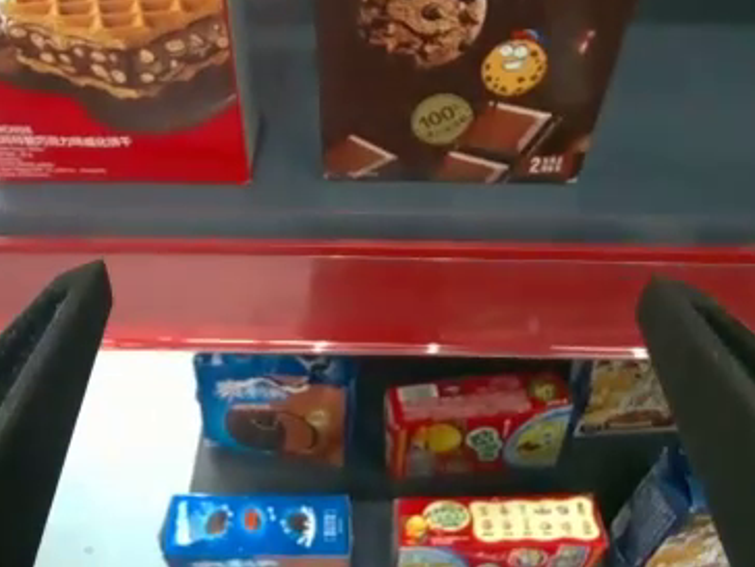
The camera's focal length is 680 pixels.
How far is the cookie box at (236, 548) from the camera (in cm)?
48.7
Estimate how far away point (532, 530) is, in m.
0.483
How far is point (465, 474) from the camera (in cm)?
58.8
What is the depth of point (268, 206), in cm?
23.5
